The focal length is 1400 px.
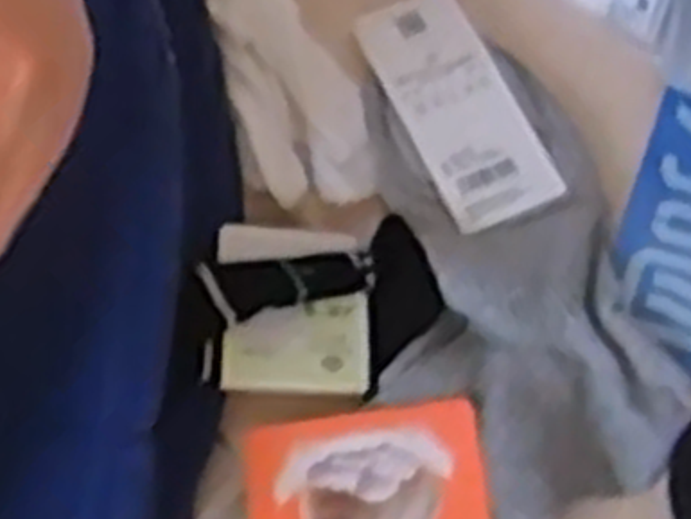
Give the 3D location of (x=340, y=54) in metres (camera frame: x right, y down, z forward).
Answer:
(-0.002, -0.078, 0.535)

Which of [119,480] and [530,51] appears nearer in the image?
[119,480]

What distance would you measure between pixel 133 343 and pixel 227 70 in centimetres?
12.2

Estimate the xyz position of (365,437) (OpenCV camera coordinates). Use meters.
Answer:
(0.007, 0.060, 0.473)

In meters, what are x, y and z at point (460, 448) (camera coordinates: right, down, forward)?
(0.039, 0.063, 0.467)

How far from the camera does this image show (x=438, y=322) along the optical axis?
1.619ft

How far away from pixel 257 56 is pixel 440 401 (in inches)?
5.61

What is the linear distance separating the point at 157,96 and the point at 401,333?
0.121m

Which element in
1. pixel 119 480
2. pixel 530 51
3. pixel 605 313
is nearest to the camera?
pixel 119 480

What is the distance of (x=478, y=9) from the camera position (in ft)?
1.782

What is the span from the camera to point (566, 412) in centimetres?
47.3

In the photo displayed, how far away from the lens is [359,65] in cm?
53.3

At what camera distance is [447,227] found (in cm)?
50.6

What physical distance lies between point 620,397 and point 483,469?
5.7 centimetres

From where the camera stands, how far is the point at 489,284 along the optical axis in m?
0.486

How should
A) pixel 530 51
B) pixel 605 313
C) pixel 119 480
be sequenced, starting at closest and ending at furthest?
pixel 119 480 → pixel 605 313 → pixel 530 51

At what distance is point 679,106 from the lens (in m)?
0.517

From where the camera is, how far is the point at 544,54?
21.08 inches

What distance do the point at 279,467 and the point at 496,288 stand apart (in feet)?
0.317

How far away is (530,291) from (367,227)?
0.070 meters

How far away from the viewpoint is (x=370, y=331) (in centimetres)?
49.0

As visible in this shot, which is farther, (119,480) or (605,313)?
(605,313)
